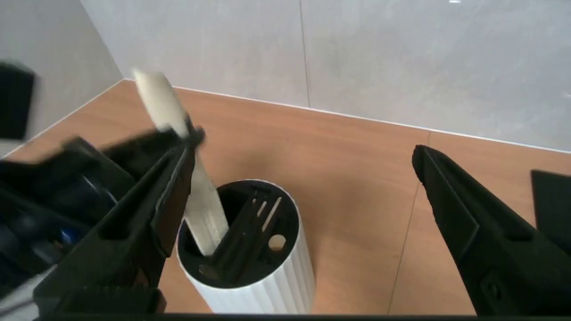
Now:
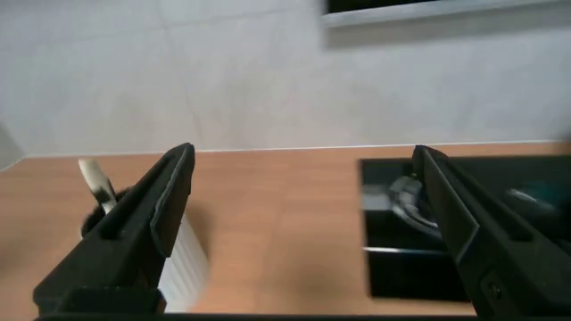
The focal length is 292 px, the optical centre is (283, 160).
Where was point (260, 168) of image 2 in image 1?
[380, 151]
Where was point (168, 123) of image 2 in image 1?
[272, 69]
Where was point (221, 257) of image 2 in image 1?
[327, 274]
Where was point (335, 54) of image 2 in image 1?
[558, 6]
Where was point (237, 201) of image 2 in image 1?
[349, 194]
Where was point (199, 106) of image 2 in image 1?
[315, 55]
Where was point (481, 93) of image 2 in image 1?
out of view
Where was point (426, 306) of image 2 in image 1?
out of view
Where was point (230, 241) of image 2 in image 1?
[339, 253]
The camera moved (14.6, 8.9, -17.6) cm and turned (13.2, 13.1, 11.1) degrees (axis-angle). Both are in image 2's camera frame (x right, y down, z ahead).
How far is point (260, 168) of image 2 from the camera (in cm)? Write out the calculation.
In image 1: (380, 151)
Lens distortion: small
Corrected for the turn = (380, 151) rotated by (-13.2, -13.1, -11.1) degrees = (314, 206)
Disparity in x = 314 - 260 = 54 px
Pixels from centre = 314 - 283 = 31 px
Depth = (focal length × move right - pixels from centre × move ahead) / disparity = (292 × 14.6 - 31 × (-17.6)) / 54 = (4263.2 - (-545.6)) / 54 = 4808.8 / 54 = 89.1 cm
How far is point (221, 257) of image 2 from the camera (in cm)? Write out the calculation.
In image 1: (327, 274)
Lens distortion: small
Corrected for the turn = (327, 274) rotated by (-13.2, -13.1, -11.1) degrees = (292, 352)
Disparity in y = 352 - 257 = 95 px
Pixels from centre = 352 - 160 = 192 px
Depth = (focal length × move down - pixels from centre × move ahead) / disparity = (292 × 8.9 - 192 × (-17.6)) / 95 = (2598.8 - (-3379.2)) / 95 = 5978 / 95 = 62.9 cm
